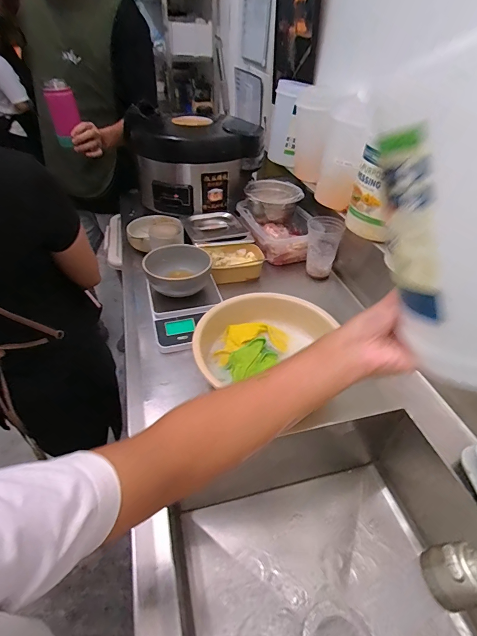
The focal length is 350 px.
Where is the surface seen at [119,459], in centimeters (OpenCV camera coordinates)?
(-10.1, 12.0, 29.6)

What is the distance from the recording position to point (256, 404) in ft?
1.051

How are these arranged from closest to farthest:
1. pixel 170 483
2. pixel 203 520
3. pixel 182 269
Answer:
pixel 170 483, pixel 203 520, pixel 182 269

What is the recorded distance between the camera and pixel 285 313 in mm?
748

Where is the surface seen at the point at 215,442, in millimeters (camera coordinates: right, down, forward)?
(-21, 111, 312)

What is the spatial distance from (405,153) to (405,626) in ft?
2.292

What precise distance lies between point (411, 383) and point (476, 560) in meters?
0.370

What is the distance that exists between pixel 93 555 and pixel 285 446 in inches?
37.72

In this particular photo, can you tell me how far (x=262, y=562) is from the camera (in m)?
0.620

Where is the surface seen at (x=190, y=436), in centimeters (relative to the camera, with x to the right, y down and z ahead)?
(-4.2, 10.5, 30.9)

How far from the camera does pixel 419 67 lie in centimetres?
94.9

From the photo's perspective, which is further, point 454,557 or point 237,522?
point 237,522

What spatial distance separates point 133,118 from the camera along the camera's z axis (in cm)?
108.2

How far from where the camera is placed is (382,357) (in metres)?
0.311

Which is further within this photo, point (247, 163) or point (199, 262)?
point (247, 163)

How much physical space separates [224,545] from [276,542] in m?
0.096

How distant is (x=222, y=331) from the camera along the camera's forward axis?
710mm

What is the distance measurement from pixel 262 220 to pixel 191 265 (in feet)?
1.192

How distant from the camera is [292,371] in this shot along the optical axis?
324mm

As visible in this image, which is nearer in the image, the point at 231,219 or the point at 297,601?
the point at 297,601

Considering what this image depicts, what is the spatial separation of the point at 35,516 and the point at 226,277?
0.748 meters

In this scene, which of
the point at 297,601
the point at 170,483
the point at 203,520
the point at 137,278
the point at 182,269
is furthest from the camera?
the point at 137,278

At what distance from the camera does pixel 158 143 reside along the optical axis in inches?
45.51
